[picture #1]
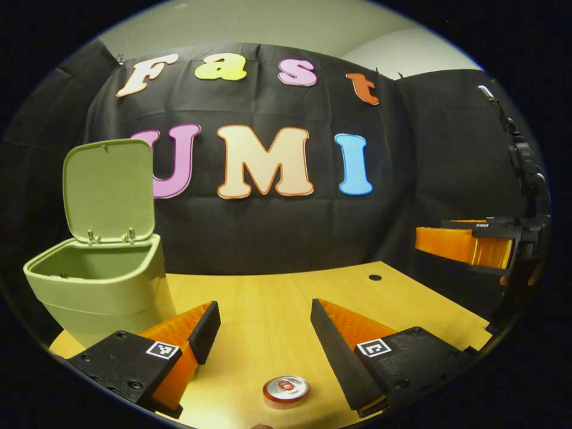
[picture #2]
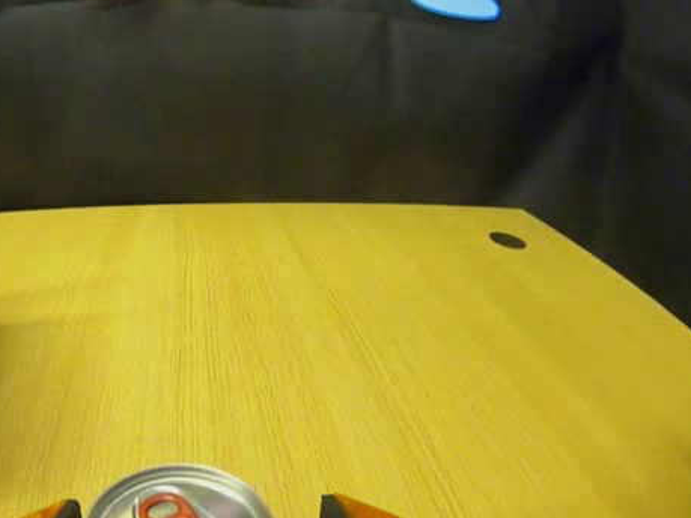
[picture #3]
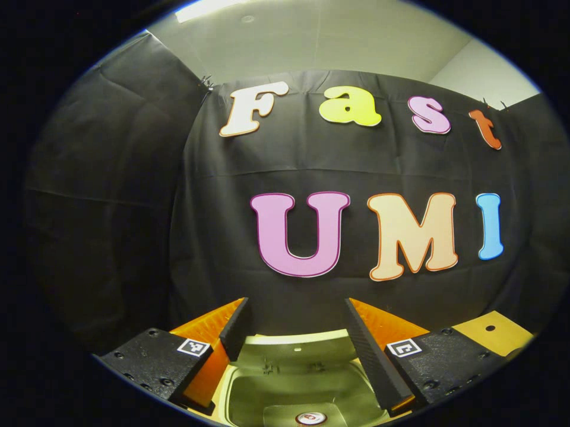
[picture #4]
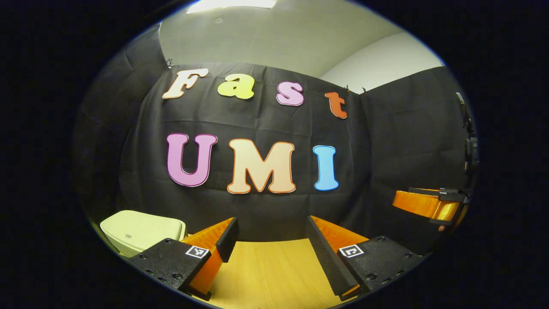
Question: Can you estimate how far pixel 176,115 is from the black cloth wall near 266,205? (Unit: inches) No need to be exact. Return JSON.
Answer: {"value_in": 29}

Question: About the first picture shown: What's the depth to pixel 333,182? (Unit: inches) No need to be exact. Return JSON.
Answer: {"value_in": 27}

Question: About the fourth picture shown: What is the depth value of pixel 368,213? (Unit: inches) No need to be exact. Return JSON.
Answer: {"value_in": 27}

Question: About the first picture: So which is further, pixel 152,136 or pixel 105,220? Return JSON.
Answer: {"value": "pixel 152,136"}

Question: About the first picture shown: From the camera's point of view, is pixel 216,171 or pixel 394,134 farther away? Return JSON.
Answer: {"value": "pixel 394,134"}

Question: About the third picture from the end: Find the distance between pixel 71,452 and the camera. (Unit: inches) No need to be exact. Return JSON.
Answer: {"value_in": 9}

